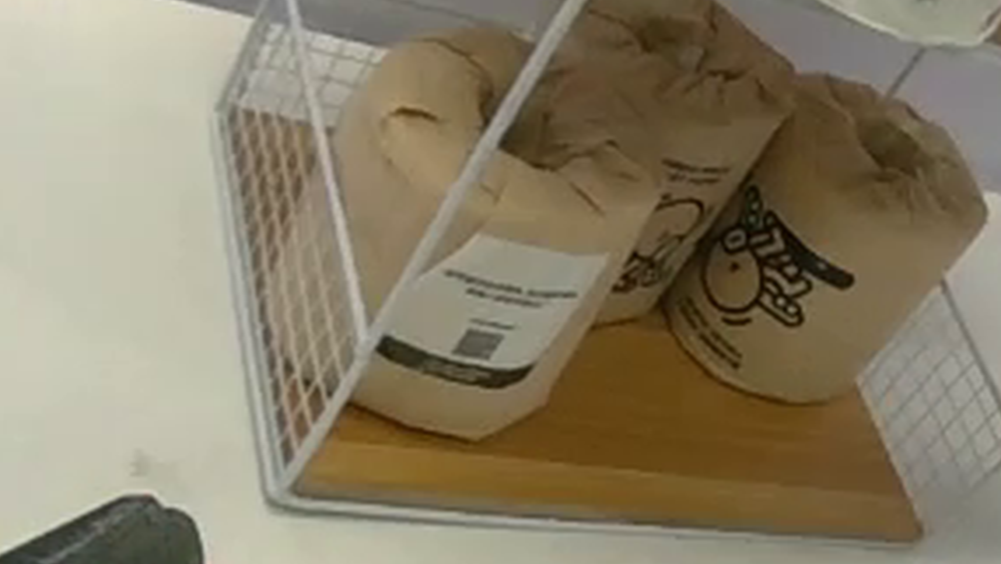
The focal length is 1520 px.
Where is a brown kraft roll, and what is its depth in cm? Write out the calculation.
Location: (859, 211)
Opposite edges: (746, 386), (917, 113)
Size in pixels = √((917 − 746)² + (386 − 113)²) = 322 px
True size ≈ 13.9 cm
Depth = focal length × true size / size in pixels = 1520 × 13.9 / 322 = 65.6 cm
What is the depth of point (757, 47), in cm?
62.3
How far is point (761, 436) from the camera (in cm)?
65.6
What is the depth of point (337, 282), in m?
0.502
